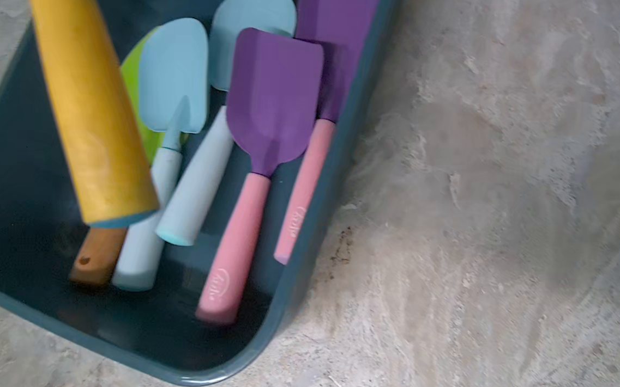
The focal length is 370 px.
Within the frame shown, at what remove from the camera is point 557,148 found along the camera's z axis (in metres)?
0.230

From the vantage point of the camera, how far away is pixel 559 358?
203mm

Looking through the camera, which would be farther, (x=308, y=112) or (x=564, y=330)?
(x=308, y=112)

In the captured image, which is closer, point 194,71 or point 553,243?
point 553,243

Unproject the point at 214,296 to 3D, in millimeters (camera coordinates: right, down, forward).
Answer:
(-61, 65, 263)

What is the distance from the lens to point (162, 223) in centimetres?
28.0

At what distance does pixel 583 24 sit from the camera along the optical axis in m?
0.243

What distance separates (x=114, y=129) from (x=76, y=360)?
0.240 m

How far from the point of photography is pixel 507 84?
252mm

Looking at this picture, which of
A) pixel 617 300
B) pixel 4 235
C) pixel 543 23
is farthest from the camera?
pixel 4 235

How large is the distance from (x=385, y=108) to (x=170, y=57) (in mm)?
178

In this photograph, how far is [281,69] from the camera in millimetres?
287

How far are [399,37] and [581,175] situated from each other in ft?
0.553

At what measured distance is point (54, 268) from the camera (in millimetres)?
309

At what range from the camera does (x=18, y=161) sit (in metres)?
0.316

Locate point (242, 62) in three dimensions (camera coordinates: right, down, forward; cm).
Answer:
(-4.6, -9.1, 29.5)

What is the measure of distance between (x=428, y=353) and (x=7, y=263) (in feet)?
0.942

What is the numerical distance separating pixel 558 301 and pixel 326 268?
0.525 feet

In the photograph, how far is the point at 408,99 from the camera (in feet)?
0.905

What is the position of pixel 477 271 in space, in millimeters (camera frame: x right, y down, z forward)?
(115, 50, 232)

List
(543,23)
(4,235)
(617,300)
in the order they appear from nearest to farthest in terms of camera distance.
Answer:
(617,300)
(543,23)
(4,235)

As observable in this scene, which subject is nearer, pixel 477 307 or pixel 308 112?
pixel 477 307

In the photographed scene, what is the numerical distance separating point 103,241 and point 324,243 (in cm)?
15.8
